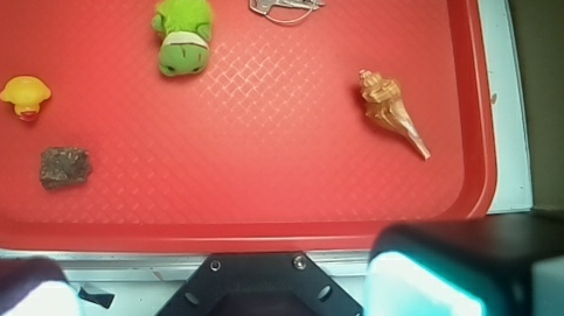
Q1. In image coordinates where y increases downward, which object has the bigger y value: the rock or the yellow duck?
A1. the rock

Q2. If this photo were printed and then turned round through a full circle, which side would the rock be on, right or left?
A2. left

Q3. Is a small rightward camera yaw a good way to centre the yellow duck?
A3. no

Q4. Reading the image line by line, starting at the top like a page of text, which of the yellow duck or the rock comes later?
A4. the rock

Q5. If the gripper is at the image centre, which way, left or right, must it move in the image to get away from the yellow duck?
A5. right

